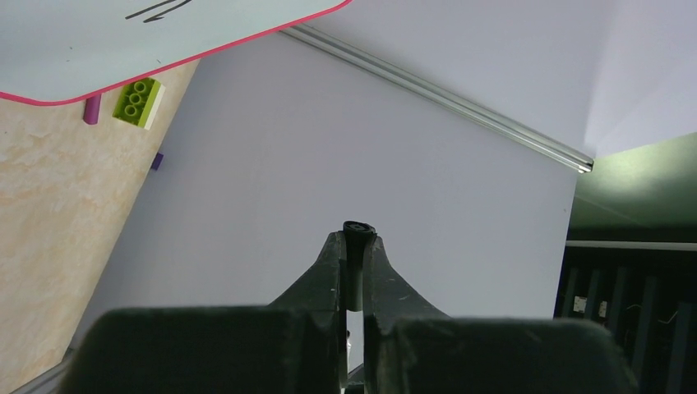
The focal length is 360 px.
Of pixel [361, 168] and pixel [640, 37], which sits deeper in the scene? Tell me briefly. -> Given pixel [361, 168] and pixel [640, 37], the farther one from the lens is pixel [361, 168].
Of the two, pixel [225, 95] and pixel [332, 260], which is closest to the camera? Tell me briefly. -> Of pixel [332, 260] and pixel [225, 95], the one nearer the lens is pixel [332, 260].
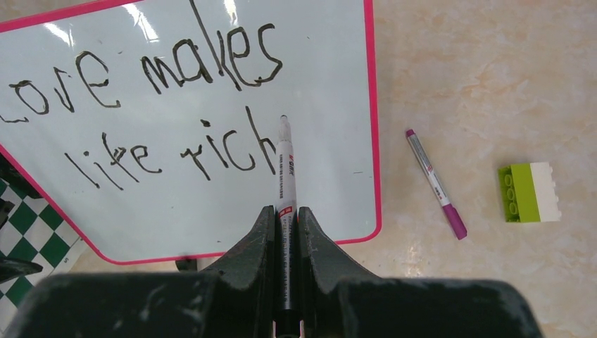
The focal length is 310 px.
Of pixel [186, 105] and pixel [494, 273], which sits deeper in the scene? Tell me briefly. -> Given pixel [186, 105] and pixel [494, 273], the farther one from the lens is pixel [494, 273].
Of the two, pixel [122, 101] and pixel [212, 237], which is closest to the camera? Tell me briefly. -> Of pixel [212, 237] and pixel [122, 101], the one nearer the lens is pixel [122, 101].
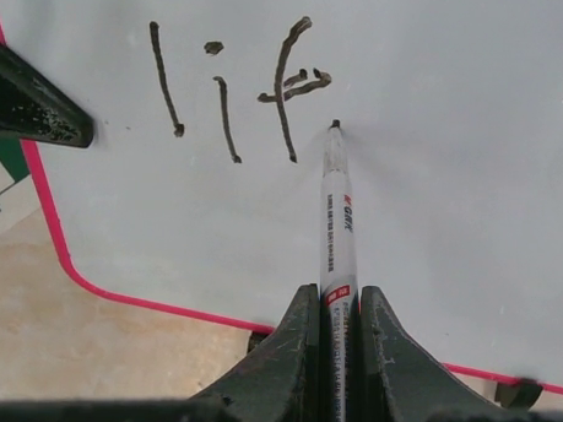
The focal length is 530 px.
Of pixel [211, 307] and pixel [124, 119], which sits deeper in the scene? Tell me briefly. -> Given pixel [211, 307] and pixel [124, 119], the farther one from the lens is pixel [211, 307].
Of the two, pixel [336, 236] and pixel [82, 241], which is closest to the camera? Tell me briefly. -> Of pixel [82, 241] and pixel [336, 236], the one nearer the lens is pixel [336, 236].
